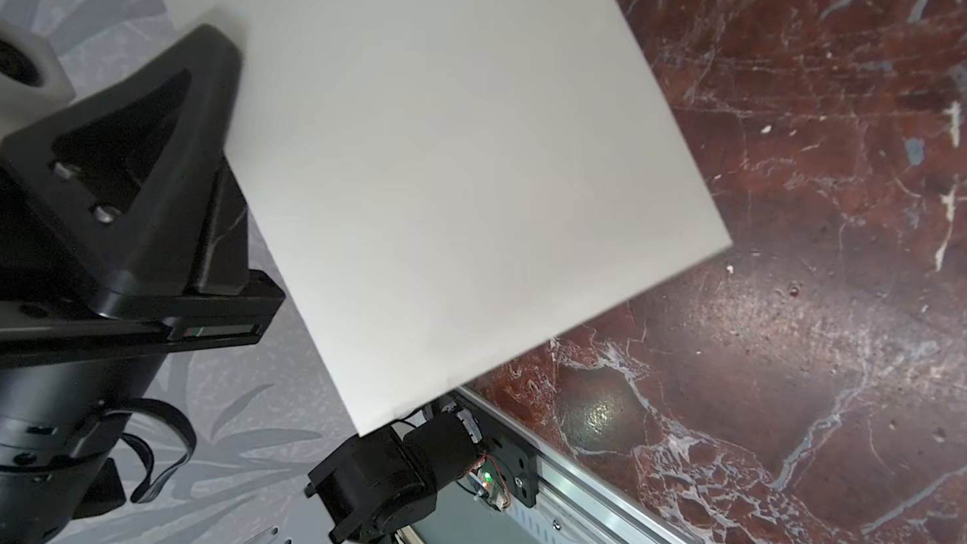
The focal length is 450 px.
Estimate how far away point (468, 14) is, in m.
0.135
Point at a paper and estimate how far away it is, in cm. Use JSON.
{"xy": [462, 162], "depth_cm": 14.0}
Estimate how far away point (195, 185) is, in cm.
14.5
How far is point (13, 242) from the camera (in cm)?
13.5
